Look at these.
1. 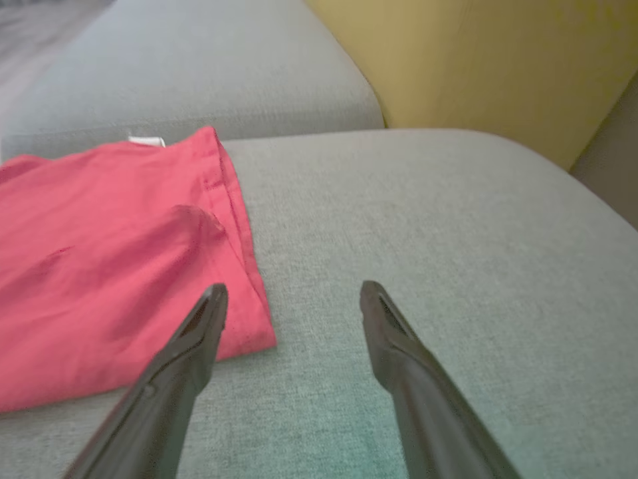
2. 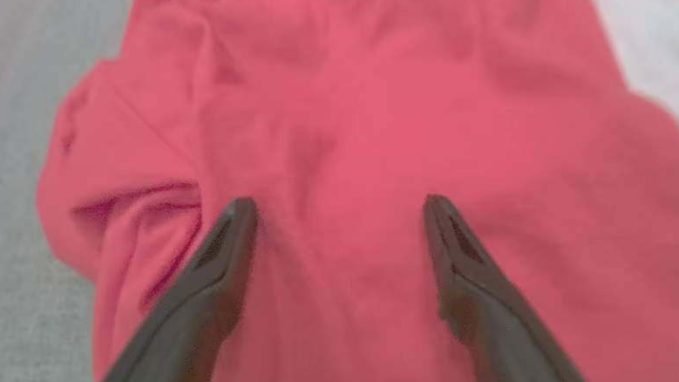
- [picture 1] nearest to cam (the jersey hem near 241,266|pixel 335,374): Pixel 335,374
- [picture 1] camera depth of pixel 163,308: 15.6 cm
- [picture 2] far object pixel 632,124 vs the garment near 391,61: The garment near 391,61
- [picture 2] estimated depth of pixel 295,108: 13.7 cm
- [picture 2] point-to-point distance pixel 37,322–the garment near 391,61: 15.6 cm
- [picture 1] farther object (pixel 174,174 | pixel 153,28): Pixel 153,28
